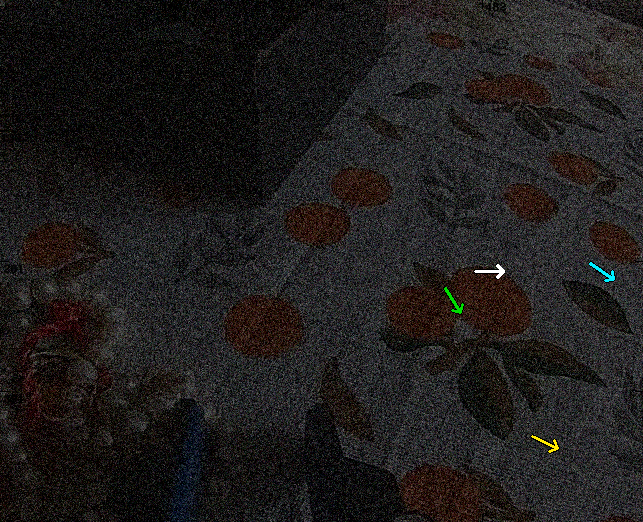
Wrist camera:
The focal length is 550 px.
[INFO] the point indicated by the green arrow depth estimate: 15.7 centimeters.
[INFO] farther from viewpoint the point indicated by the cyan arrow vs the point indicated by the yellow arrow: The point indicated by the cyan arrow.
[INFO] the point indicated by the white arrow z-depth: 16.9 centimeters.
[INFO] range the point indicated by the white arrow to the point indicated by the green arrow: 2.4 centimeters.
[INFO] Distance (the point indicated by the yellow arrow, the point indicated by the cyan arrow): 7.0 centimeters.
